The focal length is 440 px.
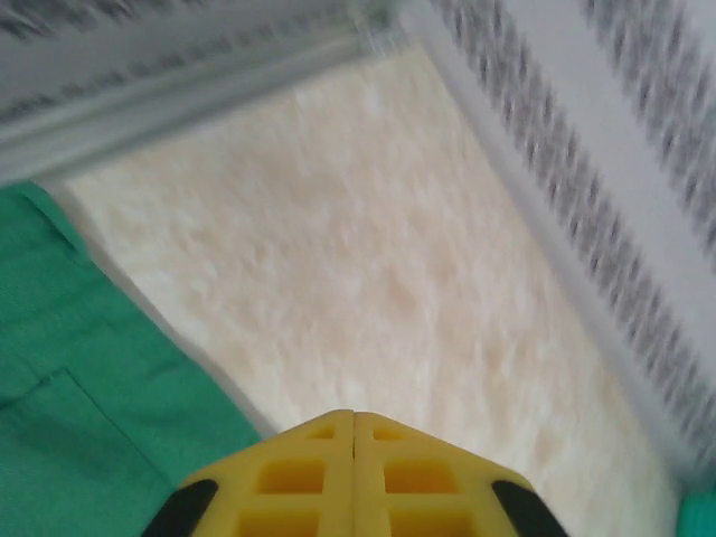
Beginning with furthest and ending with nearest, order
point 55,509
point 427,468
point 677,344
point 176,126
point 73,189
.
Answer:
point 677,344
point 176,126
point 73,189
point 55,509
point 427,468

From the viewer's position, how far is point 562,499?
0.512 m

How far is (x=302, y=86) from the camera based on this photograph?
41.9 cm

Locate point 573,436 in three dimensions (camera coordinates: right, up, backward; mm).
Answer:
(283, -209, -555)

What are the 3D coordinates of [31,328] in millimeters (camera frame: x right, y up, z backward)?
(-173, -31, -237)

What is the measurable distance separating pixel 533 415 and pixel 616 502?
0.684 ft

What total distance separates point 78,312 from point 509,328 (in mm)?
443

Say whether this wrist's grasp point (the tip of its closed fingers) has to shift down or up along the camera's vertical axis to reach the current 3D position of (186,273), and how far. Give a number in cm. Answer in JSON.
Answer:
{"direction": "up", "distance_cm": 3.3}

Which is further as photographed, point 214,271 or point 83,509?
point 214,271

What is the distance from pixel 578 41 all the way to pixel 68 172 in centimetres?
50.7

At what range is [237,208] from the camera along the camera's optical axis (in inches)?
13.71

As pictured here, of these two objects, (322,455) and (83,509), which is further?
(83,509)

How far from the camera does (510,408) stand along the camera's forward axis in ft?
1.617

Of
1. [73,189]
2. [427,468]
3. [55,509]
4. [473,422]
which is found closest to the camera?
[427,468]

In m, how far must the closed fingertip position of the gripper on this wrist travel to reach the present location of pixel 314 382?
0.267

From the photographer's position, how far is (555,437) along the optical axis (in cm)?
53.1

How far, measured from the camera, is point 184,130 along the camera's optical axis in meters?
0.340

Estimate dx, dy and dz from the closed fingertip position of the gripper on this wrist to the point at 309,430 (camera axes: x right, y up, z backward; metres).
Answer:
(-0.008, 0.005, 0.013)

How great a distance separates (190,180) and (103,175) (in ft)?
0.193

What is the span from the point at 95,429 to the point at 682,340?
2.219 feet

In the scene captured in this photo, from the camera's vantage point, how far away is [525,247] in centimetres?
58.6

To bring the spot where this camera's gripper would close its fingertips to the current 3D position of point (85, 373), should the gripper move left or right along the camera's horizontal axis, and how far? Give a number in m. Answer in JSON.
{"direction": "left", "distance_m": 0.153}

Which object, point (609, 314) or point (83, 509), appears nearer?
point (83, 509)

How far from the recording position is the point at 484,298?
0.509 meters

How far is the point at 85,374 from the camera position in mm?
250

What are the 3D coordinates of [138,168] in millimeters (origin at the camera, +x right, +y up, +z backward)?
(-150, 73, -309)

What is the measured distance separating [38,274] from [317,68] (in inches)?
12.80
